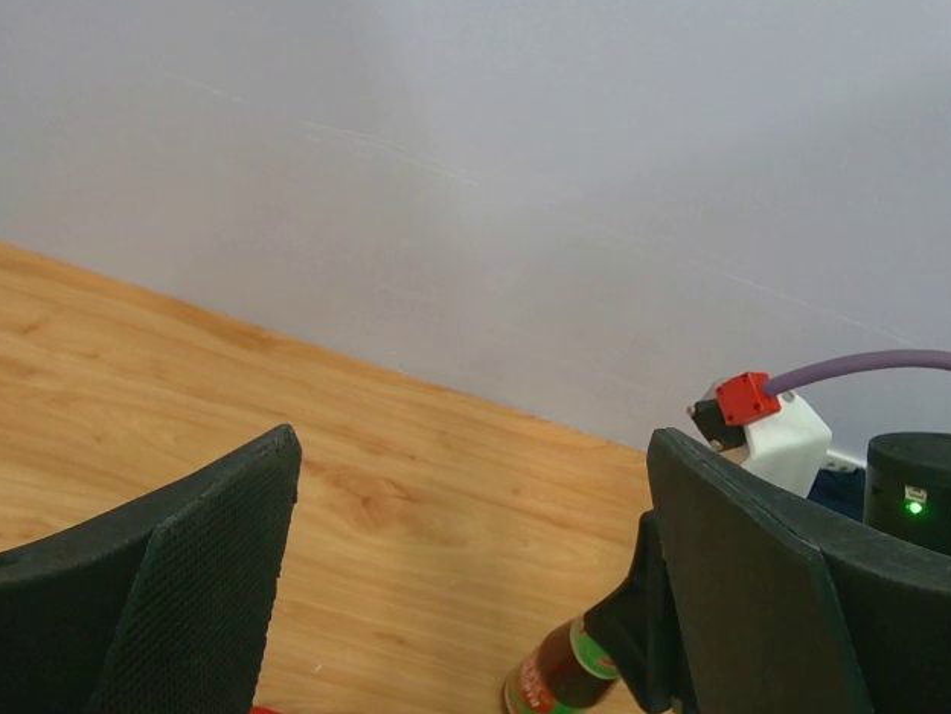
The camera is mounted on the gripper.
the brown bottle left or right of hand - right
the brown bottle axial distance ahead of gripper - 3 cm
